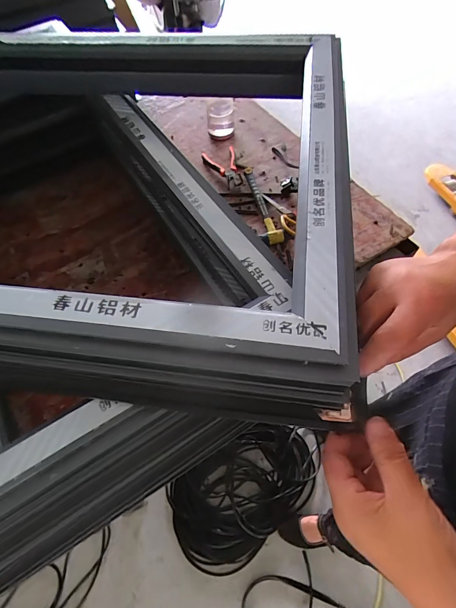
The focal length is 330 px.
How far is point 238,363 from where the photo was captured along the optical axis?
9.47 inches

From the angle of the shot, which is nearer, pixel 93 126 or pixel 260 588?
pixel 93 126

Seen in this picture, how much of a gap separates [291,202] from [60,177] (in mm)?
665

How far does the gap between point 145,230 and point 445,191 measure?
172.4 centimetres

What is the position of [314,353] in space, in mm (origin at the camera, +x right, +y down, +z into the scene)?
(61, 35, 230)

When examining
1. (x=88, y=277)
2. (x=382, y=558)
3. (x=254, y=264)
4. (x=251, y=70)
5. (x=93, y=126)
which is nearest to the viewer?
(x=382, y=558)

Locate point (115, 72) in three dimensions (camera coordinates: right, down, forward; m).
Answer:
(-0.180, -0.369, 0.531)

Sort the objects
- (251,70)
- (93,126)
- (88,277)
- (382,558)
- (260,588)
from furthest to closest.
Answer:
(260,588), (93,126), (88,277), (251,70), (382,558)

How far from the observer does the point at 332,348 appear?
23.1 centimetres

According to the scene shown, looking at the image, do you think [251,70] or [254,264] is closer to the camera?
[254,264]

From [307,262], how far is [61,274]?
0.642m

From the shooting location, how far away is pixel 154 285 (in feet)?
2.392

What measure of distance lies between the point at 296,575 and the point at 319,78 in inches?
52.31

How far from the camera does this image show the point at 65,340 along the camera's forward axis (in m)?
0.253

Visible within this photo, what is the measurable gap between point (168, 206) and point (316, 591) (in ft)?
4.056

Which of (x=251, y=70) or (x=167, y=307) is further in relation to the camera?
(x=251, y=70)

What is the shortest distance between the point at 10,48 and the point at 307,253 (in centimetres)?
57.2

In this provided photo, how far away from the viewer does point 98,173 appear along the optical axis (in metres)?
0.968

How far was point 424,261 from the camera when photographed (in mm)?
287

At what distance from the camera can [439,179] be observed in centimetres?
180.0

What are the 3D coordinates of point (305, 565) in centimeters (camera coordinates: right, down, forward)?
(25.4, 85.6, 105.3)

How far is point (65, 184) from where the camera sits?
3.177 feet

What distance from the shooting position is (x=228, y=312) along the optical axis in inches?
9.81
